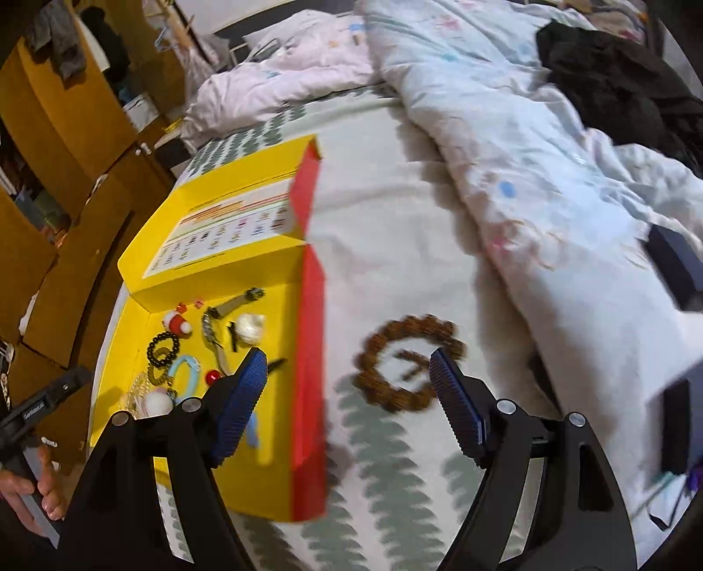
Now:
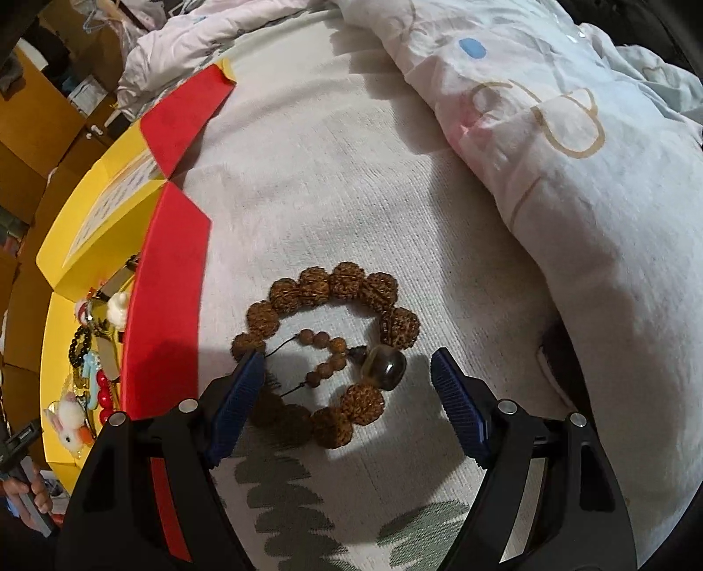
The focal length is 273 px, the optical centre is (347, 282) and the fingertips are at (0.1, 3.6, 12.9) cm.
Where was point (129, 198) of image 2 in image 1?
[253, 242]
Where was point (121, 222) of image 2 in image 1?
[246, 260]
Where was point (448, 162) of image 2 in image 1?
[484, 262]
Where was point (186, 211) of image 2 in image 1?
[317, 268]
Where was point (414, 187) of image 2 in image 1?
[465, 275]
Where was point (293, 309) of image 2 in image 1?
[397, 337]
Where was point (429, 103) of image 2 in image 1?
[477, 222]
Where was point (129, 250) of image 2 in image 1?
[243, 282]
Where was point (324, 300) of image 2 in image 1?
[415, 334]
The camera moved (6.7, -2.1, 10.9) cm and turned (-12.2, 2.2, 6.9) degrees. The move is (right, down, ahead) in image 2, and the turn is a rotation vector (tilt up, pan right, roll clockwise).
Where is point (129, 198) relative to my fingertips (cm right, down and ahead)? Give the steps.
Same point in image 1: (253, 242)
Lens distortion: too large to triangulate
Estimated depth ≈ 17.9 cm
Right of the camera ≈ -19.7 cm
Down from the camera ≈ -7.6 cm
Offset = (right, down, depth) − fingertips = (-19.7, -7.6, 17.9) − (0.1, 3.6, 12.9) = (-19.8, -11.2, 5.0) cm
Between the fingers? no
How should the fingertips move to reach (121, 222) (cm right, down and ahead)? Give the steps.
Same point in image 1: (246, 260)
Lens distortion: too large to triangulate
Estimated depth ≈ 16.9 cm
Right of the camera ≈ -19.4 cm
Down from the camera ≈ -5.1 cm
Offset = (right, down, depth) − fingertips = (-19.4, -5.1, 16.9) − (0.1, 3.6, 12.9) = (-19.5, -8.7, 4.0) cm
Between the fingers? no
